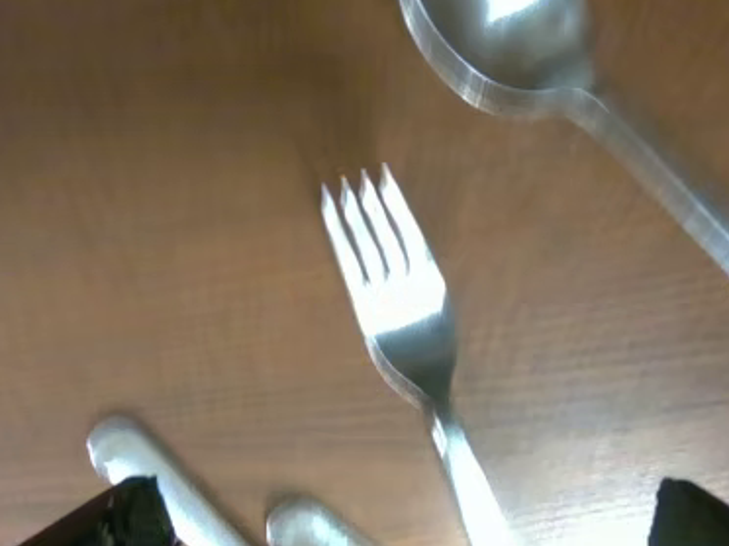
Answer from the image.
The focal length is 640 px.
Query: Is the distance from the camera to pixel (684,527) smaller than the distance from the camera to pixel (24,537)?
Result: Yes
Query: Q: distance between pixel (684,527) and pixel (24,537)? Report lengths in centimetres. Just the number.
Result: 20.0
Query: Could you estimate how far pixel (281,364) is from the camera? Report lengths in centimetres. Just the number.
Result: 19.4
